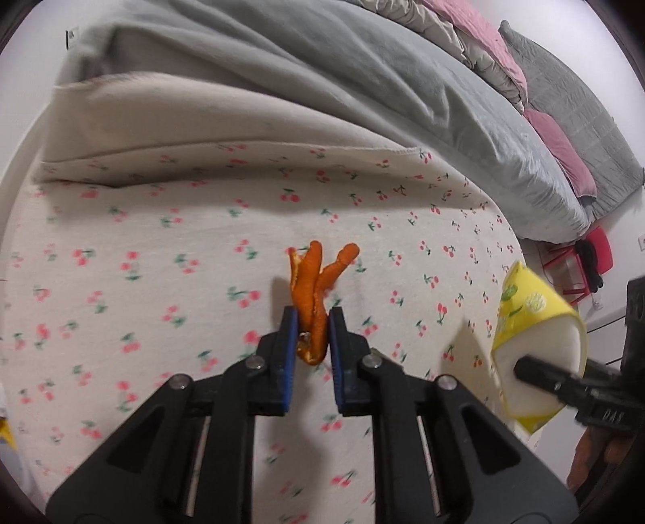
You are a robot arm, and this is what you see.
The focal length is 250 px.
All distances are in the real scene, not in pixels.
Q1. distance the point at [367, 118] and the point at [467, 174]
A rough figure will do.
A1. 16 cm

Q2. distance the point at [183, 287] and the point at [159, 231]
A rough figure will do.
A2. 4 cm

Q3. distance the point at [244, 308] and the point at [260, 309]
A rough figure will do.
A3. 1 cm

Q4. Is the distance from the camera to the point at [183, 287] greater than the distance to the point at [232, 173]? Reply YES or NO.
A4. NO

Q5. What's the range from the camera to the point at [260, 309]? A rough figure will do.
A5. 14 cm

Q6. Give the depth of the point at [467, 174] relative to the camera. A rough figure will do.
A6. 23 cm

Q7. Report the depth value at the point at [244, 308]. A rough figure will do.
A7. 14 cm

Q8. For this image, determine the depth of the point at [367, 118]. A rough figure will do.
A8. 15 cm

